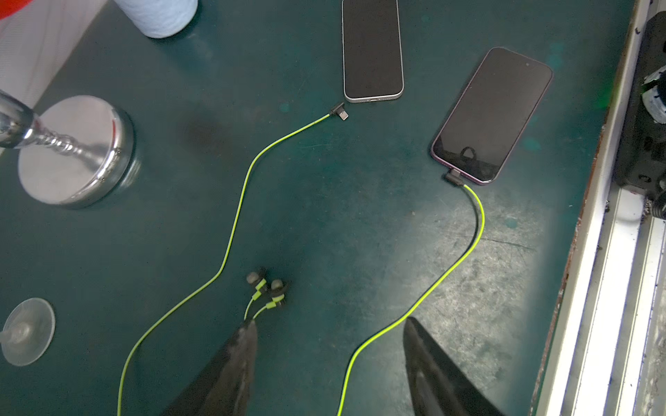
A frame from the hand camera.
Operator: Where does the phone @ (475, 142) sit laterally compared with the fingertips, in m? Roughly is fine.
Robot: About 0.16 meters right.
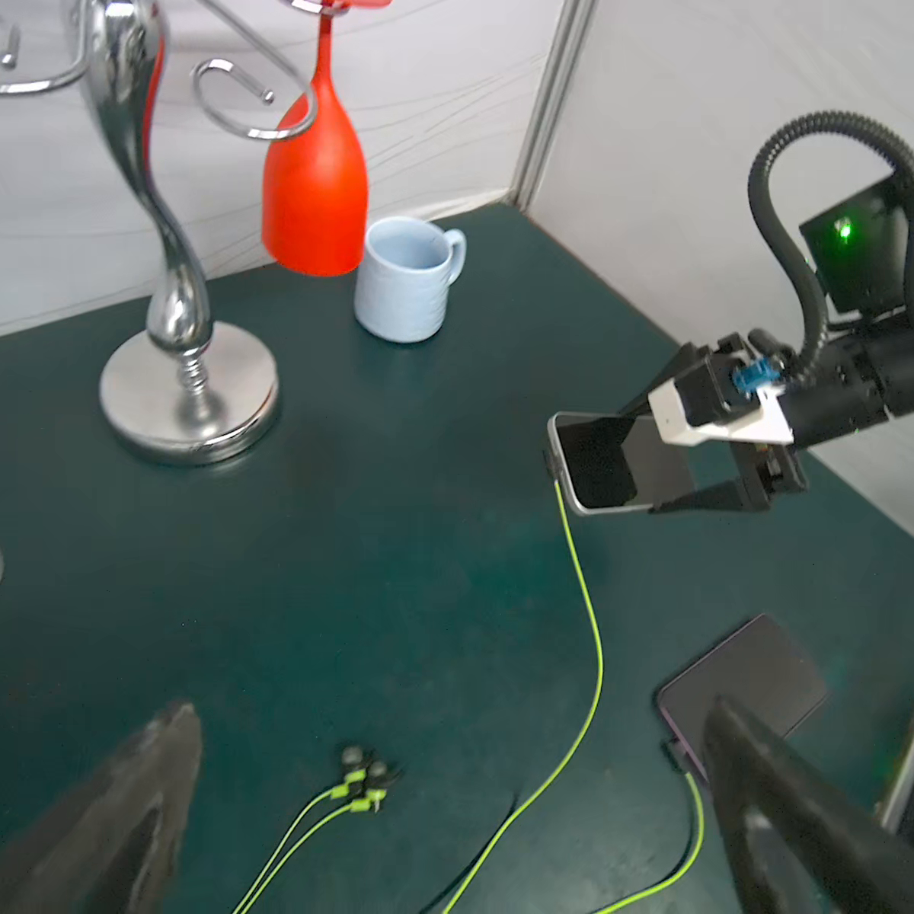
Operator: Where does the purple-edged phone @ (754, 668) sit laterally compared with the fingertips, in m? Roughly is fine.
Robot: About 0.25 meters right.
